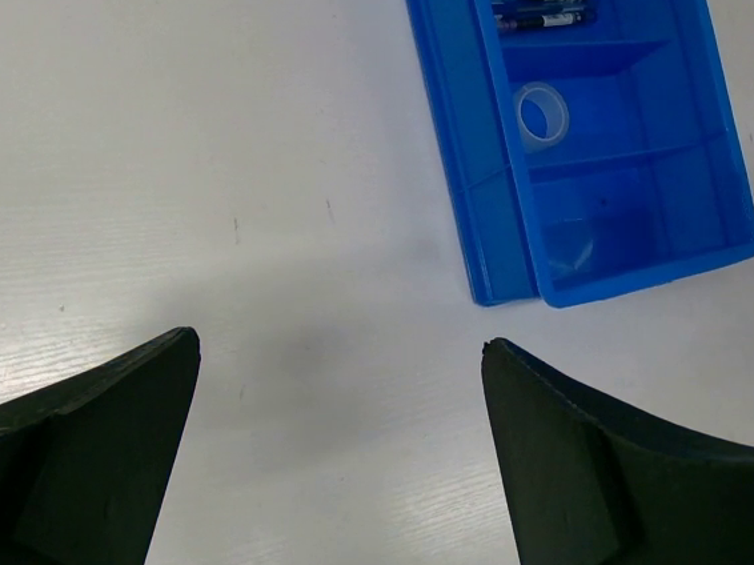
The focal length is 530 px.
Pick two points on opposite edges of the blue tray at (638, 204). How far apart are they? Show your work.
Real size ≈ 20.8 cm
Opposite edges: (440, 144), (724, 80)
Size in pixels = √((724 - 440)² + (144 - 80)²) = 291 px
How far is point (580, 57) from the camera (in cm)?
39.1
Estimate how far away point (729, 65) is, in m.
0.503
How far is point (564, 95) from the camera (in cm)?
42.3
